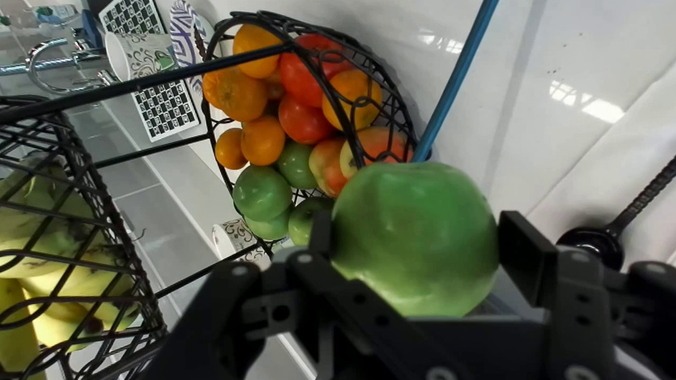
distance from camera to the surface at (485, 98) (centimetres)	30.5
camera depth of the surface at (57, 112) (centimetres)	24.3
Distance (the surface at (258, 219), the surface at (224, 213)) (centimetres)	37.6
